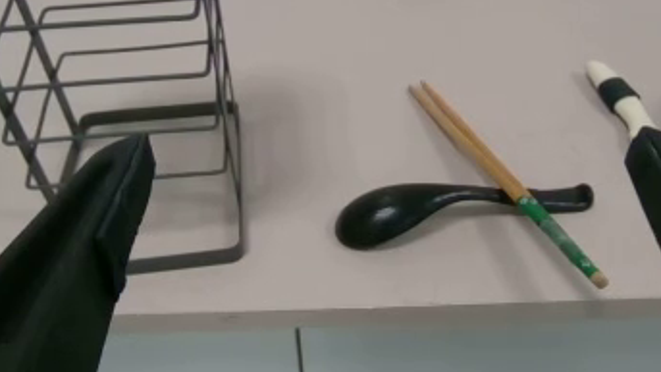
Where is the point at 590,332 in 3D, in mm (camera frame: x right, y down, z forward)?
(161, 91, 380)

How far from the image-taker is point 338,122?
47.0 cm

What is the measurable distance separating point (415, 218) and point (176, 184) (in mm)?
161

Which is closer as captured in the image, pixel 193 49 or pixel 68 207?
pixel 68 207

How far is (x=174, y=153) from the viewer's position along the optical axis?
1.455 ft

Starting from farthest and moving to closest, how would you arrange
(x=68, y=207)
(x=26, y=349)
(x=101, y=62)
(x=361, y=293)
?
(x=101, y=62)
(x=361, y=293)
(x=68, y=207)
(x=26, y=349)

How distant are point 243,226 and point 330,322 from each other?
0.284 ft

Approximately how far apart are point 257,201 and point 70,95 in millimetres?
200

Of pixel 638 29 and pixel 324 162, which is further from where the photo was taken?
pixel 638 29

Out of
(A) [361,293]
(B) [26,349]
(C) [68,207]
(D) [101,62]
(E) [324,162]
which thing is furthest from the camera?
(D) [101,62]

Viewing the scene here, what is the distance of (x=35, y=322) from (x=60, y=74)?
492 mm

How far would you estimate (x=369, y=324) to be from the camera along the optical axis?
1.134 ft

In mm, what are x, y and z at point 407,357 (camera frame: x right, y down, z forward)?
(50, 109, 395)

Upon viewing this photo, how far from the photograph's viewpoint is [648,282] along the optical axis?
35.0 cm

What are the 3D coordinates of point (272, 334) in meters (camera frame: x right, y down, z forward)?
(-0.034, 0.089, 0.376)

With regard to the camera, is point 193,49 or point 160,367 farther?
point 193,49

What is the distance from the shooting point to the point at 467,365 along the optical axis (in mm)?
402

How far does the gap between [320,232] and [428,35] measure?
0.26 m

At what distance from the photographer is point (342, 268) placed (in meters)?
0.36

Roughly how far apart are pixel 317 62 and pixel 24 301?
1.517 ft

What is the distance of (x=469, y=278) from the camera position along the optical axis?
356 millimetres

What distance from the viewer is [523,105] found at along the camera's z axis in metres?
0.48

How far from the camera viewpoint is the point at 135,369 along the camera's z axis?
404mm
